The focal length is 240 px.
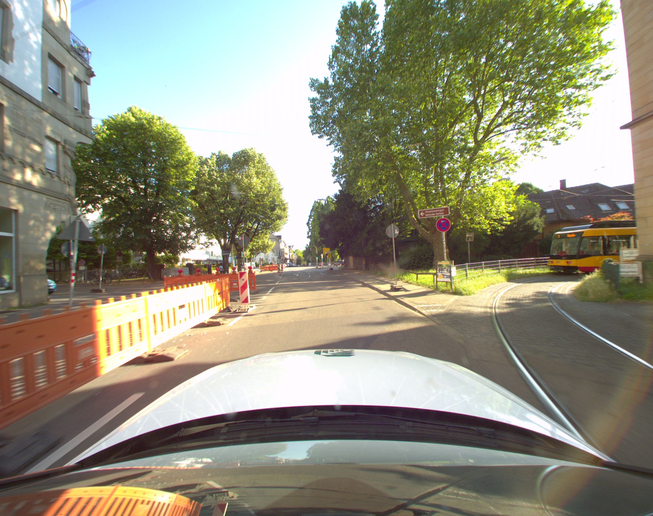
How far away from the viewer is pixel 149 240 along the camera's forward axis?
65.7 feet

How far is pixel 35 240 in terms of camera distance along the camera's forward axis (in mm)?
10178

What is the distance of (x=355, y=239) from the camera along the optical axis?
94.9 ft

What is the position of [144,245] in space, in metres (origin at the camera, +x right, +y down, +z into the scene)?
(-15.41, -0.90, 20.19)

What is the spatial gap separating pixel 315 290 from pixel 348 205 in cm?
1935

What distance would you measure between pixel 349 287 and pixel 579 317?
9.29 m

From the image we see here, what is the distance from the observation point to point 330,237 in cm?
3232

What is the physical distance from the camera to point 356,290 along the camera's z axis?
11.7 m

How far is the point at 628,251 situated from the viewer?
33.1ft

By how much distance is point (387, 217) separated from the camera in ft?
99.9

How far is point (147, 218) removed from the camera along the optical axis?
66.2ft

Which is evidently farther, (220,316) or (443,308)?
(220,316)

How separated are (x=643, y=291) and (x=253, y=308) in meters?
11.3

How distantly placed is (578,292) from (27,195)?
21.0 metres

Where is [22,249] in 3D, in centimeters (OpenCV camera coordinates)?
(-1217, -30, 962)

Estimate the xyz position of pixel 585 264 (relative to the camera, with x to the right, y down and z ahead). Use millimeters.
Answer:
(16201, 497, 15543)

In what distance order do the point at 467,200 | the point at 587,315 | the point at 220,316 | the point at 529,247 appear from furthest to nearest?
1. the point at 529,247
2. the point at 467,200
3. the point at 220,316
4. the point at 587,315

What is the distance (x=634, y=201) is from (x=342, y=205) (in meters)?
22.2

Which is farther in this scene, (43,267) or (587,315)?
(43,267)

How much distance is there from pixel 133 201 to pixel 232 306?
16.8 m

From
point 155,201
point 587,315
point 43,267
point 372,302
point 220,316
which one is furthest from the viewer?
point 155,201

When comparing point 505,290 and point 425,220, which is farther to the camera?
point 425,220

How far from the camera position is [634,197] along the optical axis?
30.4ft
